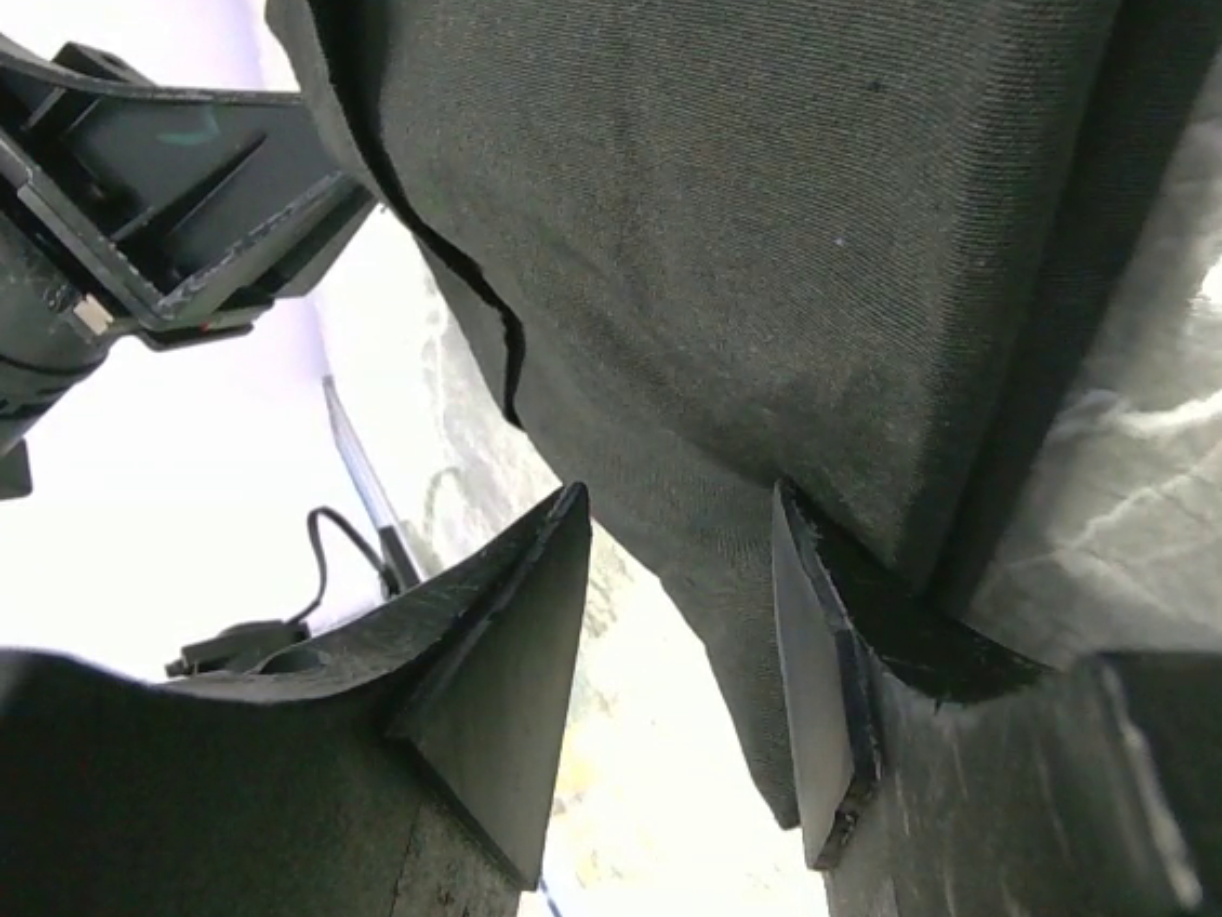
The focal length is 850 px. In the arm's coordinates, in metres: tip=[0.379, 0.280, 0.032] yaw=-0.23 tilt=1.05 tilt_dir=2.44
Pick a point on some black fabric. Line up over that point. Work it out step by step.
Black fabric: pixel (781, 167)
Going straight down, the gripper lands at: (733, 486)
Gap right in the picture: about 0.017 m
Gap up in the picture: about 0.060 m
Picture right, in the arm's axes = (cos(yaw), sin(yaw)) = (cos(-0.23), sin(-0.23)) = (0.974, -0.228)
Picture up, in the arm's axes = (-sin(yaw), cos(yaw)) = (0.228, 0.974)
Move = gap right * picture right + gap up * picture up = 0.017 * (0.974, -0.228) + 0.060 * (0.228, 0.974) = (0.030, 0.055) m
New position = tip + move = (0.379, 0.280) + (0.030, 0.055) = (0.409, 0.335) m
Distance to move = sqrt(0.030^2 + 0.055^2) = 0.063 m
Lined up to begin with (within 0.02 m)? 0.063 >= 0.02, so no
